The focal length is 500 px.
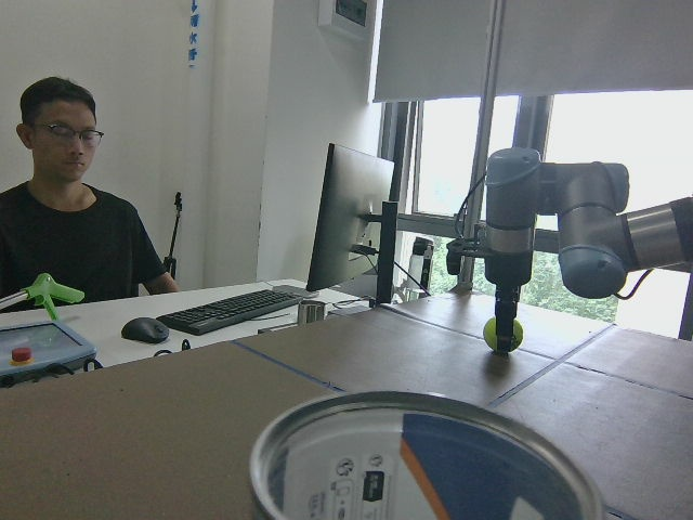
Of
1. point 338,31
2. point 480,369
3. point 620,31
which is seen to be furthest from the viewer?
point 338,31

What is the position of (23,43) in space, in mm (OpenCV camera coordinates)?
(-1388, -939, 2144)

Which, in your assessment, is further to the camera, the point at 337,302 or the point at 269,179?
the point at 269,179

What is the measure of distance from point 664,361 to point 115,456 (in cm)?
92.2

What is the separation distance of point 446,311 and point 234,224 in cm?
161.8

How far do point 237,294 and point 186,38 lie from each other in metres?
1.756

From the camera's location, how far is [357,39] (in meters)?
2.794

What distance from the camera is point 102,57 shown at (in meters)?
2.397

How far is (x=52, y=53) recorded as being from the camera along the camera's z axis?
2.234m

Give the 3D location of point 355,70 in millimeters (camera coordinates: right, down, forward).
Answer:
(48, -1075, 2822)

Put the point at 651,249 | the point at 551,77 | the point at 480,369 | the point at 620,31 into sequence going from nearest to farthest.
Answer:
the point at 651,249
the point at 480,369
the point at 620,31
the point at 551,77

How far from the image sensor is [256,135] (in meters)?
2.400

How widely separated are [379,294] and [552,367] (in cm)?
54.6

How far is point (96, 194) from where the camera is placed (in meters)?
1.499

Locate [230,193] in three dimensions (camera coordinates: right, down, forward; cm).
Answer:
(-58.8, -34.9, 253.2)

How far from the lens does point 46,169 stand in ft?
4.369

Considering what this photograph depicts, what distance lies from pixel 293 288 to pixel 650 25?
6.028ft

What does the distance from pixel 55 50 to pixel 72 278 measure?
1422 mm

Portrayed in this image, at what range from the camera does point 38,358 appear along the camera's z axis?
33.97 inches

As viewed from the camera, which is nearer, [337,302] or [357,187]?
[357,187]

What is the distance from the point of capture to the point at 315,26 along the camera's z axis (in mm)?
2518

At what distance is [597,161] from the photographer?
665mm

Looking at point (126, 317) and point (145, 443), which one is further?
point (126, 317)
